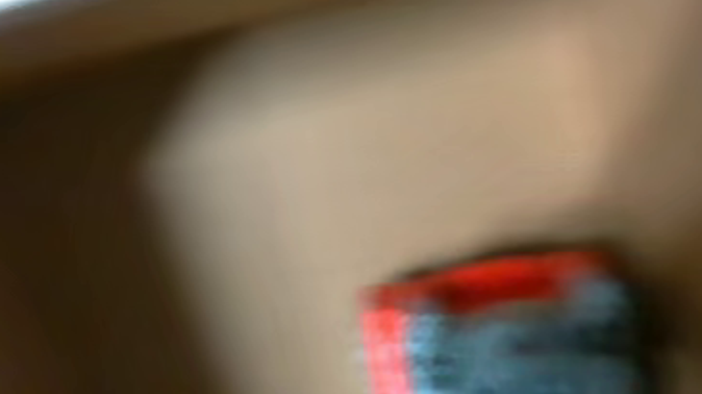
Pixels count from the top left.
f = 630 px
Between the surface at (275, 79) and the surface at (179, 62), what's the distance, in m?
0.028m
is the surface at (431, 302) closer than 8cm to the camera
no
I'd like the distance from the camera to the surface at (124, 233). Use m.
0.196m
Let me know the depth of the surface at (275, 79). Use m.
0.188m
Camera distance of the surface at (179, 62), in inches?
7.3in
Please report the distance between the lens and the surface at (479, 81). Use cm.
18.9cm
